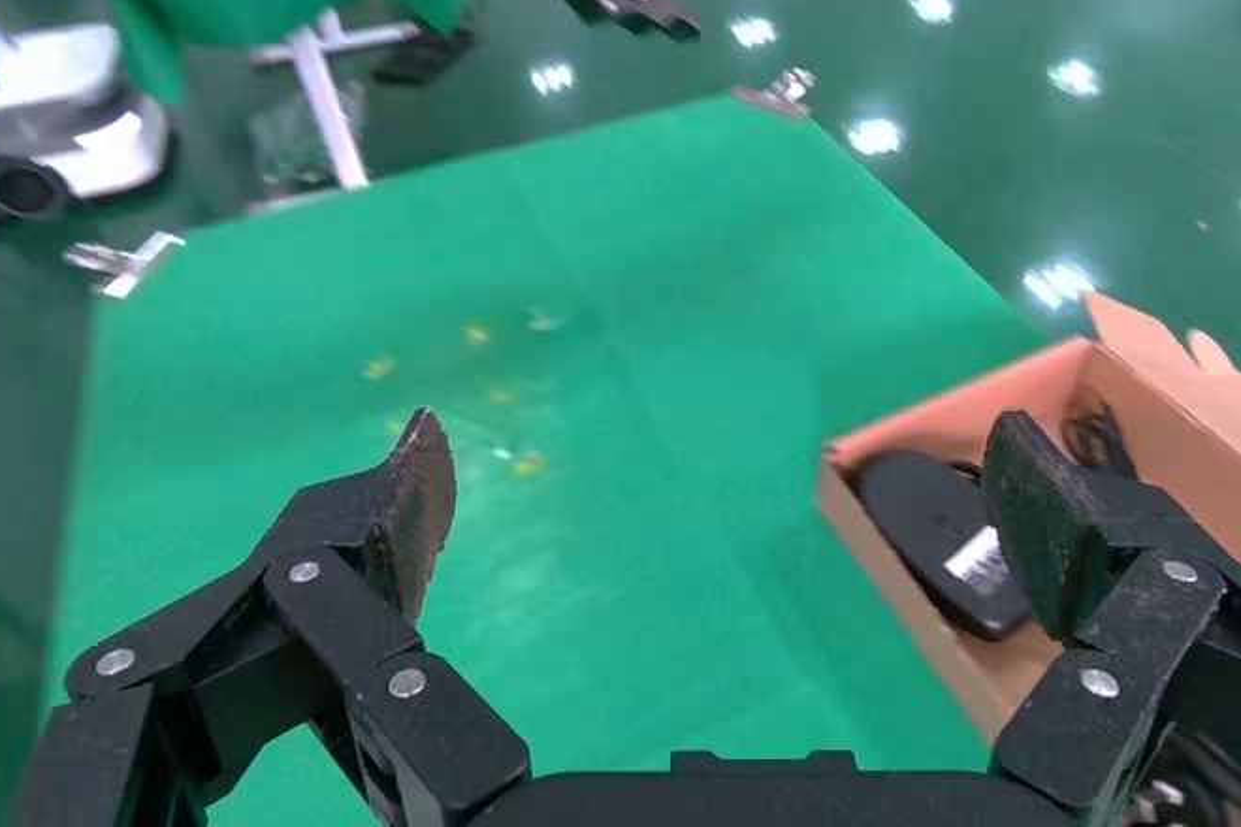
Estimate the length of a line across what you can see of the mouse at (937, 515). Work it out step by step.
Physical size ~ 9.9 cm
Edges: (892, 452), (1016, 626)
Size in pixels = sqrt((1016 - 892)**2 + (626 - 452)**2) = 214 px
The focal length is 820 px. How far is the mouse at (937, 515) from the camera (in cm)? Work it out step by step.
Depth = focal length * physical size / size in pixels = 820 * 9.9 / 214 = 37.9 cm
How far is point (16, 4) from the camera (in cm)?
261.0
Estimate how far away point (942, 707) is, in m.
0.371
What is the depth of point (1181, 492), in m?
0.431
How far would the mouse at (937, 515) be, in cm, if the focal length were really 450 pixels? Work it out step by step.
Depth = focal length * physical size / size in pixels = 450 * 9.9 / 214 = 20.8 cm
